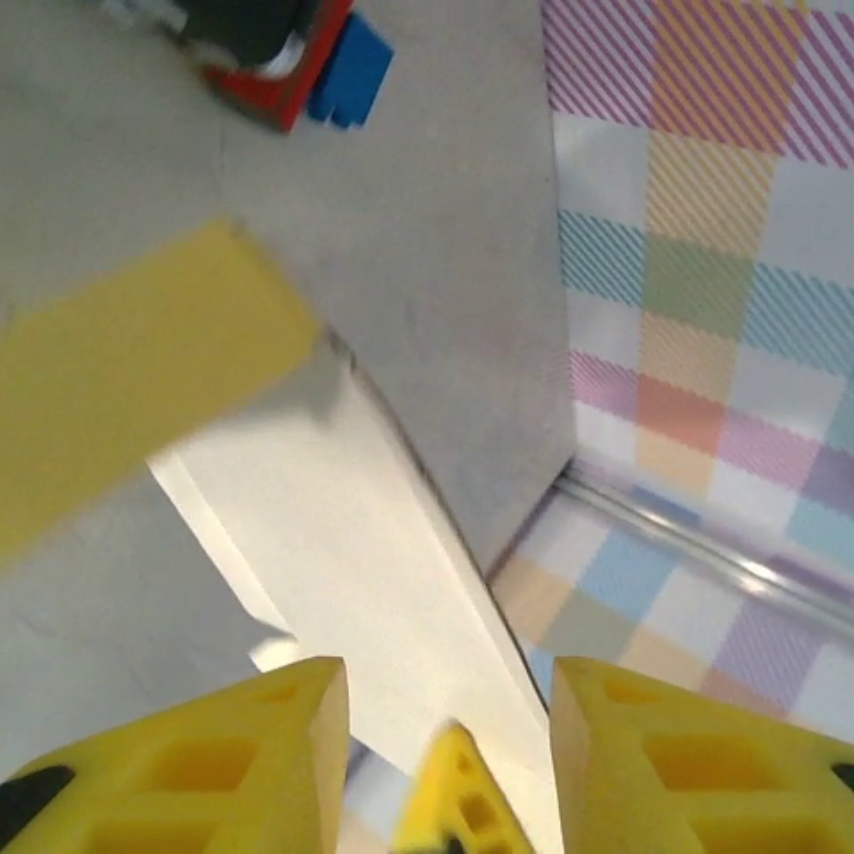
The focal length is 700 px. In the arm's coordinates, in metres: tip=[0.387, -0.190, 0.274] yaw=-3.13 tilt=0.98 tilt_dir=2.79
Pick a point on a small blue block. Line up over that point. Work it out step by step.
Small blue block: at (354, 72)
Where the gripper would land: left of the picture
Error right in the picture ≈ 0.218 m
Error up in the picture ≈ -0.008 m
Picture right, in the arm's axes = (cos(yaw), sin(yaw)) = (cos(-3.13), sin(-3.13)) = (-1.000, -0.012)
Picture up, in the arm's axes = (-sin(yaw), cos(yaw)) = (0.012, -1.000)
Move = error right × picture right + error up × picture up = 0.218 × (-1.000, -0.012) + (-0.008) × (0.012, -1.000) = (-0.218, 0.005) m
New position = tip + move = (0.387, -0.190) + (-0.218, 0.005) = (0.169, -0.185) m
Distance to move = √((-0.218)² + 0.005²) = 0.218 m
Lined up already (within 0.02 m)? 0.218 ≥ 0.02, so no
